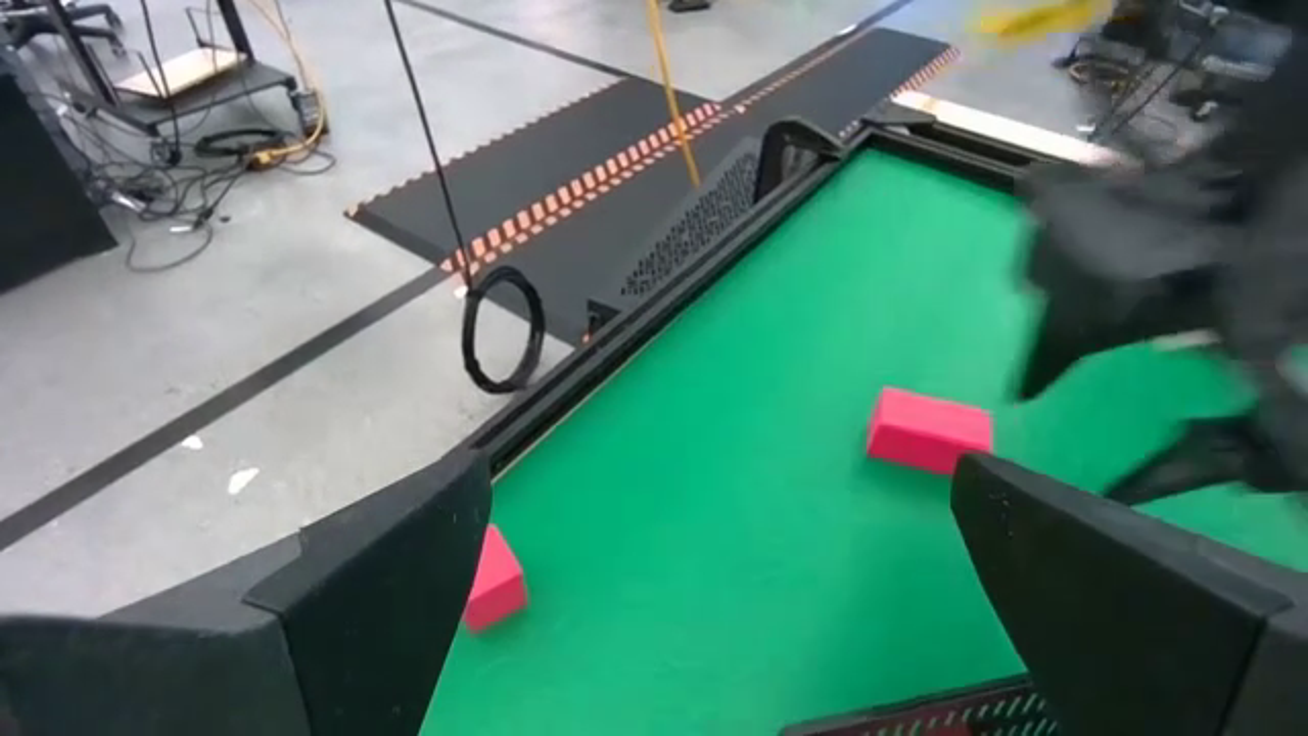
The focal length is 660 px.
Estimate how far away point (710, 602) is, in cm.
32.0
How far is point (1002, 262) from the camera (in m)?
0.533
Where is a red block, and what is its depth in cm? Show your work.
Location: (928, 430)
Endpoints: (874, 420), (989, 448)
Span in the image = sqrt((989 - 874)**2 + (448 - 420)**2) = 118 px
Actual span ~ 6.2 cm
Depth = focal length * actual span / span in the image = 660 * 6.2 / 118 = 34.7 cm
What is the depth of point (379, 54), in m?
3.012
